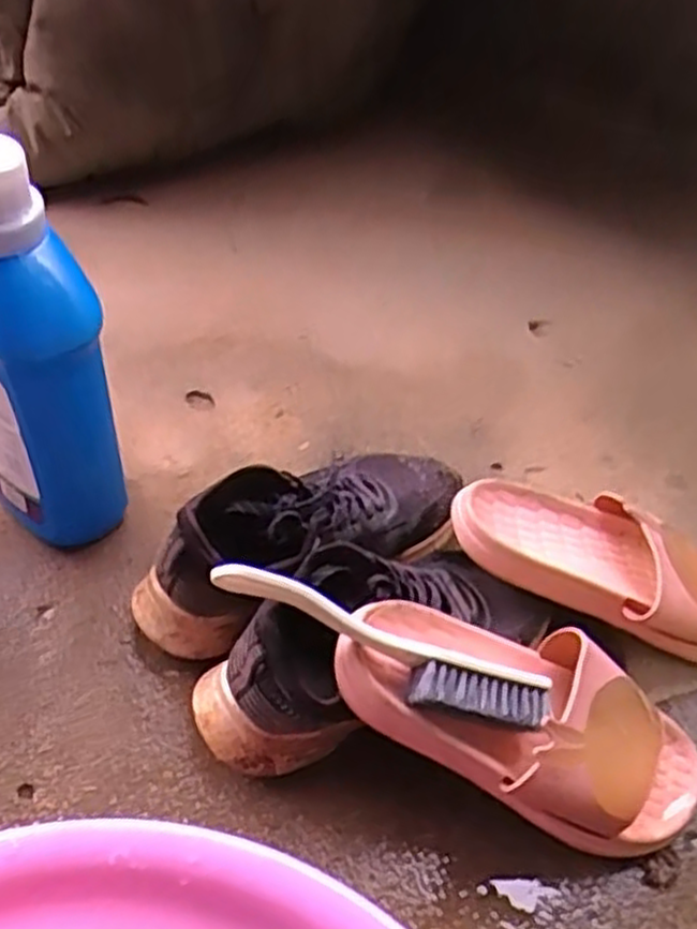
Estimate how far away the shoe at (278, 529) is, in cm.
59.8
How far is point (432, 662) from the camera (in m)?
0.45
